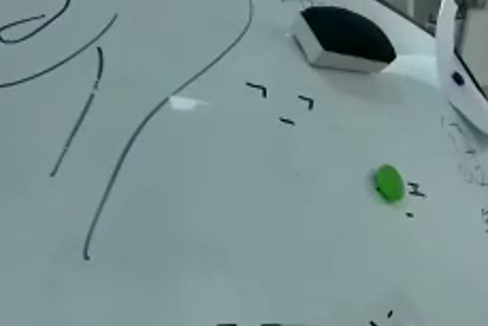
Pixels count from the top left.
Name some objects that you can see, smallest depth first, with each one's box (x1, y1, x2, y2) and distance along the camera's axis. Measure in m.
1. green round magnet: [375, 164, 405, 202], 0.235 m
2. whiteboard eraser: [292, 6, 396, 72], 0.268 m

